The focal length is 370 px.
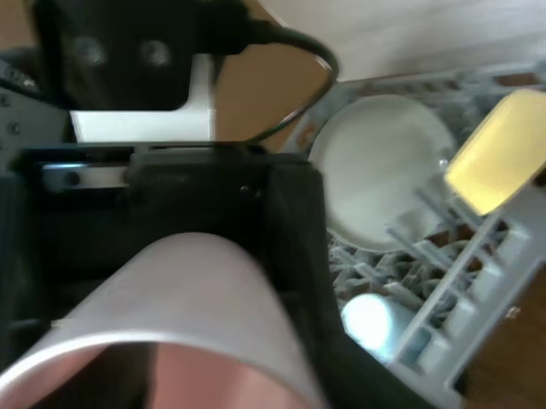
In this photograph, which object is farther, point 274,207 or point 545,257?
point 545,257

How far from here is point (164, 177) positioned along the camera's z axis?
0.128 metres

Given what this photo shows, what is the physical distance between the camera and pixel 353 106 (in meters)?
0.443

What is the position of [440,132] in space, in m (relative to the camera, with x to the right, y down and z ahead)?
(0.201, -0.088, 0.468)

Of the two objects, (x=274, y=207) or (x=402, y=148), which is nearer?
(x=274, y=207)

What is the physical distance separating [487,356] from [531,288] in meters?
0.078

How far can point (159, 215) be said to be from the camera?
134 millimetres

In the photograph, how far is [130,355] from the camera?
2.77 inches

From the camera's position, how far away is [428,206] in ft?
1.559

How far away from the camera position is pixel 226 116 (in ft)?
2.873

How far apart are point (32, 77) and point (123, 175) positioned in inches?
3.46

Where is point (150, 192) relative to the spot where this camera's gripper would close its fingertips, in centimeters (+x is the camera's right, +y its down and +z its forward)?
(-3.4, -3.9, 3.5)

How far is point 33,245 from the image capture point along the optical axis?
0.115 m

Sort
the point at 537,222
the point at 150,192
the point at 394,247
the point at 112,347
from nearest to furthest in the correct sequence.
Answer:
1. the point at 112,347
2. the point at 150,192
3. the point at 537,222
4. the point at 394,247

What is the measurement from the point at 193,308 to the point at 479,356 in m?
0.398

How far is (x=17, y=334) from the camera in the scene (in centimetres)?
8.6

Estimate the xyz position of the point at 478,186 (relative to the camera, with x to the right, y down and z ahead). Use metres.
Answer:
(0.176, -0.015, 0.336)

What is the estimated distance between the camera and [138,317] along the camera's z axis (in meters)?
0.060

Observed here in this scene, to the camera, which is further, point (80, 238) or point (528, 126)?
point (528, 126)

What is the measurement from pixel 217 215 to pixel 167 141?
35 mm

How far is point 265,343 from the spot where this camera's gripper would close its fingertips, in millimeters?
34

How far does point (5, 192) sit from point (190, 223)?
0.061 m

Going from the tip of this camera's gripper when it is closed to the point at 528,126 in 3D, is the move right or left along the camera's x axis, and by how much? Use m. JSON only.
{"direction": "right", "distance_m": 0.209}

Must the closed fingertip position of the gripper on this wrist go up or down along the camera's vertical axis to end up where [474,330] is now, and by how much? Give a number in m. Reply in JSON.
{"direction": "down", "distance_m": 0.078}

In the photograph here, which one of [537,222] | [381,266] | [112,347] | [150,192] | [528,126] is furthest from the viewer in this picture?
[381,266]

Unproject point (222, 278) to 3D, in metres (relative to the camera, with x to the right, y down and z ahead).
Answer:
(-0.012, 0.017, 0.083)

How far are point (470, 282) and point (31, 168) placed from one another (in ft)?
1.165
